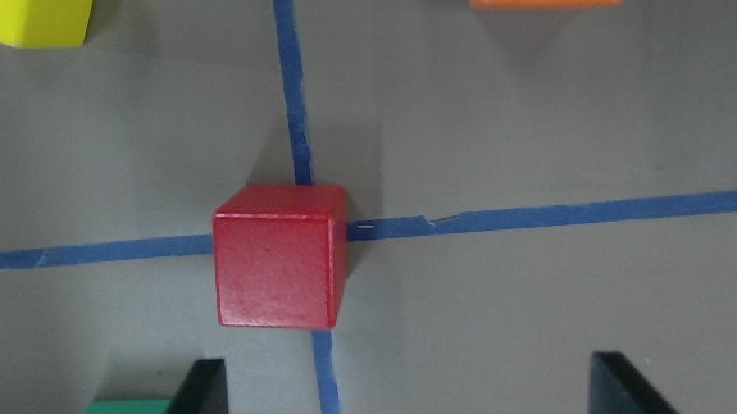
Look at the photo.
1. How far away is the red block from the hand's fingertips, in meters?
0.086
